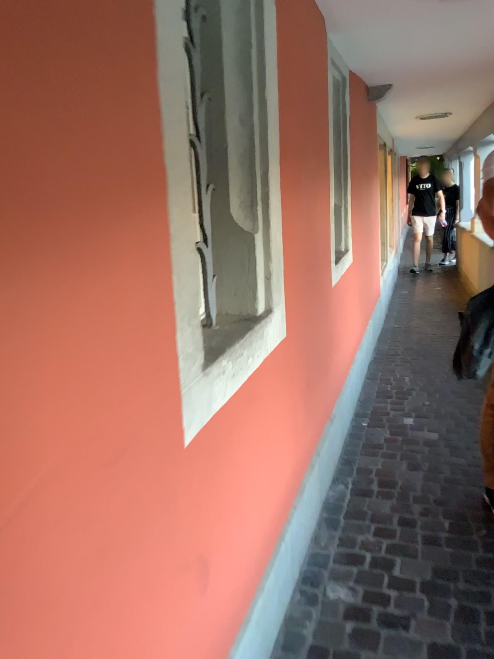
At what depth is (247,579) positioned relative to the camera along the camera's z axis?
4.92 feet

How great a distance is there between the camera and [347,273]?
3.43 metres

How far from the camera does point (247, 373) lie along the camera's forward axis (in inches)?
61.1

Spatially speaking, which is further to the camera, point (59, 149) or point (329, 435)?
point (329, 435)

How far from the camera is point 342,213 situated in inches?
133

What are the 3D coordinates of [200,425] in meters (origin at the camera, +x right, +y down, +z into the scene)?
(-0.10, 0.22, 1.20)

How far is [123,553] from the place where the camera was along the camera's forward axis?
2.85 feet

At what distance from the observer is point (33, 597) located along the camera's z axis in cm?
67

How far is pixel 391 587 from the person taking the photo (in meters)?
1.88

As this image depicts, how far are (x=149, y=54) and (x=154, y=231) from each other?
288mm

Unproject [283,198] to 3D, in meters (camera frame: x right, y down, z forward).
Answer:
(0.13, -0.42, 1.84)

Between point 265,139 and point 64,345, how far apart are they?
1.11m

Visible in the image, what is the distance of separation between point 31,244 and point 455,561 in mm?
1935

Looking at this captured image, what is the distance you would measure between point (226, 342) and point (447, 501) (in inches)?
58.8

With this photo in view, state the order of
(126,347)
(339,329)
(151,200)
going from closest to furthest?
(126,347) < (151,200) < (339,329)

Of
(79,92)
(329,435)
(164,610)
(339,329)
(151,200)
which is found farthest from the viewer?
(339,329)

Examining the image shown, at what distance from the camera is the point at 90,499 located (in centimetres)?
77

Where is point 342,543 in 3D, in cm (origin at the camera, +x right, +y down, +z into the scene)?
(38, 86, 214)

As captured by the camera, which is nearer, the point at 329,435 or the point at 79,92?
the point at 79,92

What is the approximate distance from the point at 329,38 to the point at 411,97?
6.13 feet

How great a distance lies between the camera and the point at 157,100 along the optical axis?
93 centimetres

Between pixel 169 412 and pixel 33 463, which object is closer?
pixel 33 463

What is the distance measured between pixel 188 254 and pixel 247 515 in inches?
32.0
